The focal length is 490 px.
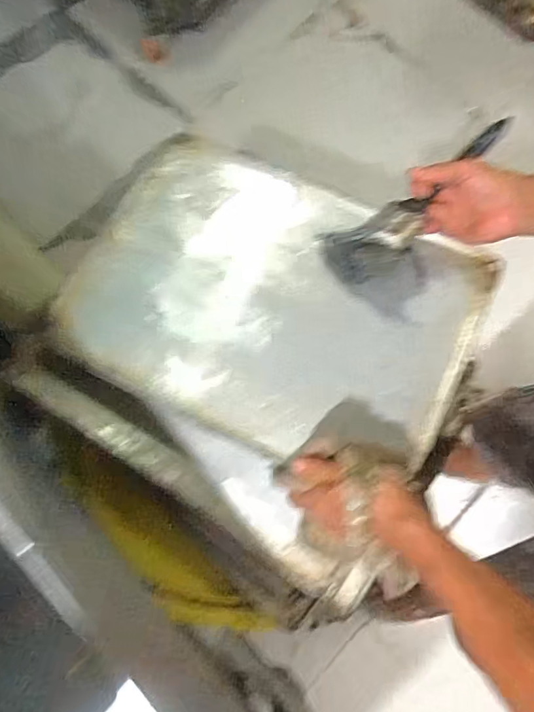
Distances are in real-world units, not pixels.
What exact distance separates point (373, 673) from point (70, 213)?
4.520 ft

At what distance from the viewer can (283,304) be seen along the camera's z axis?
576 millimetres

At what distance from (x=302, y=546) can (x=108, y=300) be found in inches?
13.85

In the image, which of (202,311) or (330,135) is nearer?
(202,311)

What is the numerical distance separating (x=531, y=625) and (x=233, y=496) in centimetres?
30.8

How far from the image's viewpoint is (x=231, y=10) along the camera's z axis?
1.365 m

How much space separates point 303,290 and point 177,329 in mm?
155

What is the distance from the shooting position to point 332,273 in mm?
580

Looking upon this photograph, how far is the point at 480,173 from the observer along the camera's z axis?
0.502m

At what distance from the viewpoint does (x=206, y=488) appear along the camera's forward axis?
537 millimetres

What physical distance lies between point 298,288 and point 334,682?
887 mm

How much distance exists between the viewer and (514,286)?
1145 millimetres

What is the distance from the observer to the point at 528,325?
117.0 centimetres

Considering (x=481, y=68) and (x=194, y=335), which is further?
(x=481, y=68)

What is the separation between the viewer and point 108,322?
55.0cm

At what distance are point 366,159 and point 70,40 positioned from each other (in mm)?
880

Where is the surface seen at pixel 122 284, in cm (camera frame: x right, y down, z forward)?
(-17.1, -8.4, 57.6)

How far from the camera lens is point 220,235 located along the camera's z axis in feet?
1.998

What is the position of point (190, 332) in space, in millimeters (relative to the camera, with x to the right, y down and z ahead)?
(-88, -27, 563)

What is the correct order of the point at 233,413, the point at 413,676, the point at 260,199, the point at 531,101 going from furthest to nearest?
the point at 531,101
the point at 413,676
the point at 260,199
the point at 233,413

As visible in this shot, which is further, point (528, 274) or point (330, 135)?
point (330, 135)

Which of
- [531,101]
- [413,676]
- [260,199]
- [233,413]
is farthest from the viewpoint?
[531,101]

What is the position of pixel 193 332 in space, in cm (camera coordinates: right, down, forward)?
(-8.5, -2.7, 56.3)
